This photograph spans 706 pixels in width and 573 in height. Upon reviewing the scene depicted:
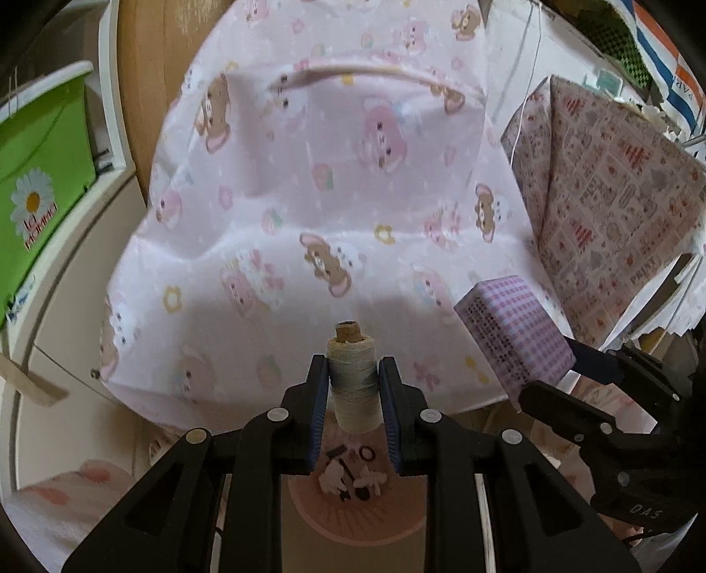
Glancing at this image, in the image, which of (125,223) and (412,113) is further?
(125,223)

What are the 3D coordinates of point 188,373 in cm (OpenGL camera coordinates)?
(-14.3, -7.0, -20.1)

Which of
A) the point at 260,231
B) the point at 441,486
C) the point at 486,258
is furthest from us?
the point at 486,258

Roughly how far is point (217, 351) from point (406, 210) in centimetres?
26.6

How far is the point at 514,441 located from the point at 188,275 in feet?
1.025

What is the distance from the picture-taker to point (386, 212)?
1.047 ft

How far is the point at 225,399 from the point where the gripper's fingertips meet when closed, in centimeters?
13.5

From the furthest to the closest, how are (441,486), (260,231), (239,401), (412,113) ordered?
(260,231) → (412,113) → (239,401) → (441,486)

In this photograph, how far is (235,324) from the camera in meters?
0.239

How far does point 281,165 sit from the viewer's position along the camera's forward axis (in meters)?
0.263

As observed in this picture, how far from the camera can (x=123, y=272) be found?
217 millimetres

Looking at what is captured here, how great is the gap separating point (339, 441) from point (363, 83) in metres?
0.638

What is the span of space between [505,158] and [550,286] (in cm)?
21.0

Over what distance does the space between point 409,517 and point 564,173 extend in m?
0.644

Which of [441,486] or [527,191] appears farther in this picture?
[527,191]

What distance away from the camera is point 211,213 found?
0.261 metres

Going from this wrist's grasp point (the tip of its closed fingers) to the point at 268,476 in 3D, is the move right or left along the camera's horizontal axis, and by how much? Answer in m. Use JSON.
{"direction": "left", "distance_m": 0.020}

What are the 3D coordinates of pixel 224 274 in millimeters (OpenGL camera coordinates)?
(-139, 21, -273)

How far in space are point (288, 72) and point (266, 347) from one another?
25.3 centimetres

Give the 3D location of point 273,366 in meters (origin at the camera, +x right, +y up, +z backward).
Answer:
(-0.067, -0.062, -0.221)

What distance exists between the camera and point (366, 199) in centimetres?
30.1

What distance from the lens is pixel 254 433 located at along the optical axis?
0.225ft

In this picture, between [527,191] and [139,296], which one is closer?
[139,296]

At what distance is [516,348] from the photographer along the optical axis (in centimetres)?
11.5

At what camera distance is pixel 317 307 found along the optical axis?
265 millimetres

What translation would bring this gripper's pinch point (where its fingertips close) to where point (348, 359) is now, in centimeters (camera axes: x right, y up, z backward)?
(-0.1, 0.7, 1.7)

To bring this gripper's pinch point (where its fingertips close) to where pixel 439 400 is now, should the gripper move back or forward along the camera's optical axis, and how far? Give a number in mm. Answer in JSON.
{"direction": "forward", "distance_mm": 94}
